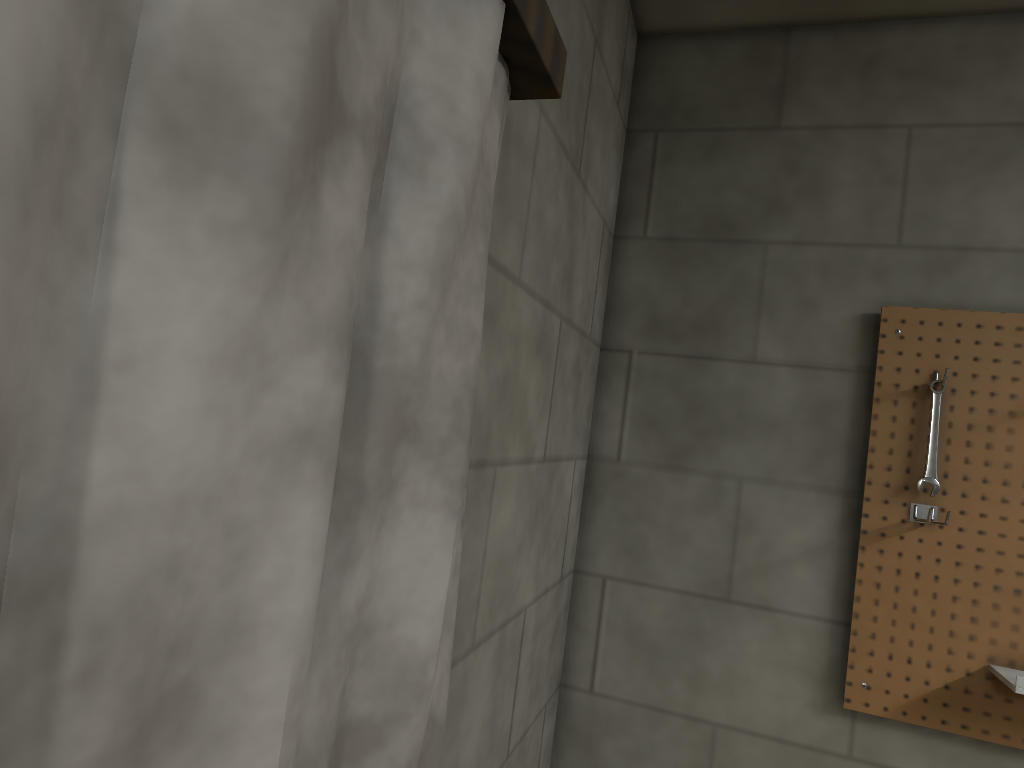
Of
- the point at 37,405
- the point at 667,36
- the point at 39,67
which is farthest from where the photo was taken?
the point at 667,36

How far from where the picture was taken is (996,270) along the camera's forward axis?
3.359ft

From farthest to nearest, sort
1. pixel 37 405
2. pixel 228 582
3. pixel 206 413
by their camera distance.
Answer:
pixel 228 582
pixel 206 413
pixel 37 405

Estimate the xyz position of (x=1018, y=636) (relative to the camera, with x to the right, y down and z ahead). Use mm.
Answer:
(722, 360, 954)

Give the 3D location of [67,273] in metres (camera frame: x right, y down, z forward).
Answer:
(-0.136, -0.034, 0.205)

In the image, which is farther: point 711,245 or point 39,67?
point 711,245

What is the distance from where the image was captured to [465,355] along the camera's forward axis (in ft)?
1.440

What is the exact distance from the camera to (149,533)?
22.8 centimetres

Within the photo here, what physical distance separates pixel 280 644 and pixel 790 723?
3.400 feet

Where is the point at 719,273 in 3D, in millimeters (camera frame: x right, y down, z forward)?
(357, -190, 1151)

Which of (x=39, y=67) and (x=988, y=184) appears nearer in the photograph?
(x=39, y=67)

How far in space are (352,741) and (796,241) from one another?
40.25 inches

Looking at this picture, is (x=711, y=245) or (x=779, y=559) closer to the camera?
(x=779, y=559)

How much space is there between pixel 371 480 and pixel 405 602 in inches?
3.62

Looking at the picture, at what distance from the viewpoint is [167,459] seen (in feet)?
0.755

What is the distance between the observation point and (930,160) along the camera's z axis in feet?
3.496

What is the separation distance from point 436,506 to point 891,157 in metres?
1.035

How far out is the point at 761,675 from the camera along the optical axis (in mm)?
1073

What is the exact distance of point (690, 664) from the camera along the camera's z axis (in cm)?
110.8

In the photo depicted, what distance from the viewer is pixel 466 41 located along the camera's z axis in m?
0.401

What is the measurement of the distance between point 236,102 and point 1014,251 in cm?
116.8

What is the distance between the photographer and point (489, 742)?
31.92 inches

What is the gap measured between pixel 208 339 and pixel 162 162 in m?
0.061
